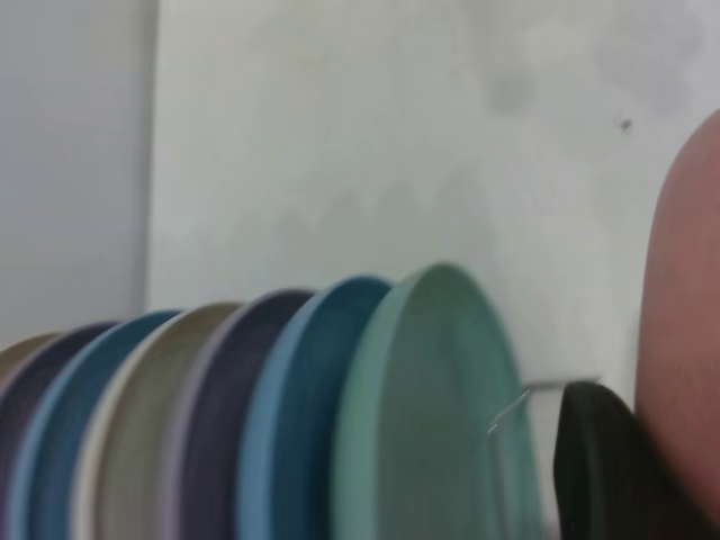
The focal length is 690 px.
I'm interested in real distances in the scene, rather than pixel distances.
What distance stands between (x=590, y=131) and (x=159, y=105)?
325 millimetres

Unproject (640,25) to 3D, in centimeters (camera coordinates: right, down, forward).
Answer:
(15.5, -14.4, 39.5)

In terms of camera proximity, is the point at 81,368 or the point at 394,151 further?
the point at 394,151

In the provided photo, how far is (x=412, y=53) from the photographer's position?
45.9 centimetres

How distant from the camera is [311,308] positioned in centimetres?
26.8

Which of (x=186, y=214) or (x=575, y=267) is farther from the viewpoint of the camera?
(x=186, y=214)

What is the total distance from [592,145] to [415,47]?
139 millimetres

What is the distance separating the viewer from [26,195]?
45.5cm

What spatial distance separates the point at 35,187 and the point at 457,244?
0.281m

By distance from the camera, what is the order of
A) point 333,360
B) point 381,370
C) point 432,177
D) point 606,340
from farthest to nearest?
point 432,177 → point 606,340 → point 333,360 → point 381,370

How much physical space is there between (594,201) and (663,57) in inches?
3.47

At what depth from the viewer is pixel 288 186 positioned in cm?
48.2

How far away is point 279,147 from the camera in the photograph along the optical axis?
0.489m

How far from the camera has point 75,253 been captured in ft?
1.573

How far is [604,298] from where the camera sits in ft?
1.246

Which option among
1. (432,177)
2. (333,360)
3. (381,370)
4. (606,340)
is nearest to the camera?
(381,370)

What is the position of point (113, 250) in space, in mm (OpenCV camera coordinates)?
(-186, -21, 507)

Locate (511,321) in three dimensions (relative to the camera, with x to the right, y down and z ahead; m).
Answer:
(0.083, 0.025, 0.396)

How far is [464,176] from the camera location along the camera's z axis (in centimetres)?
42.4

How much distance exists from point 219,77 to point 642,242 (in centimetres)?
32.4

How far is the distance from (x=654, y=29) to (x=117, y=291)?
1.290 feet

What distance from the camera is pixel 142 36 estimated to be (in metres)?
0.552

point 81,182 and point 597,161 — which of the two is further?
point 81,182
